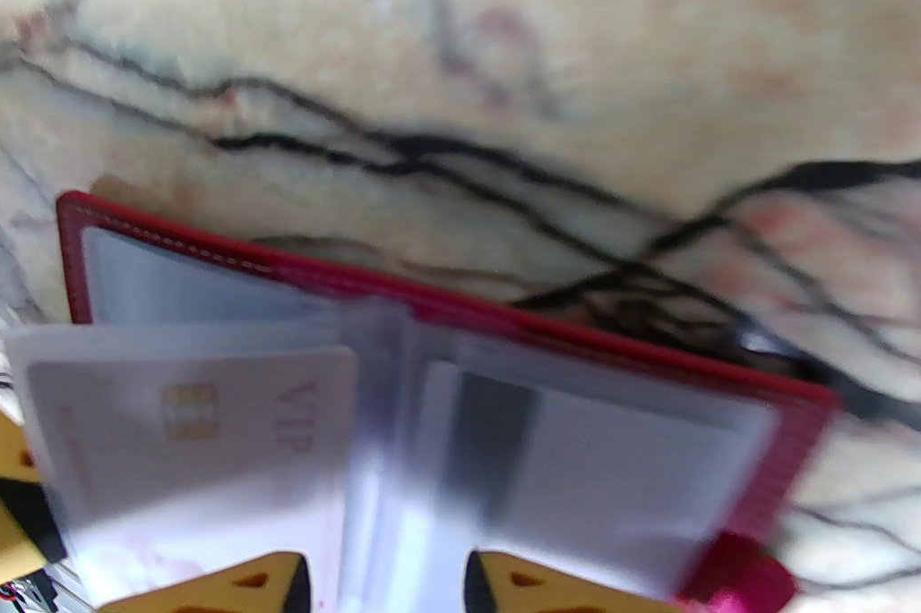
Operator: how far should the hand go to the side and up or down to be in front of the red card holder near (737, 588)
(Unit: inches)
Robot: 2.6 right, 0.7 down
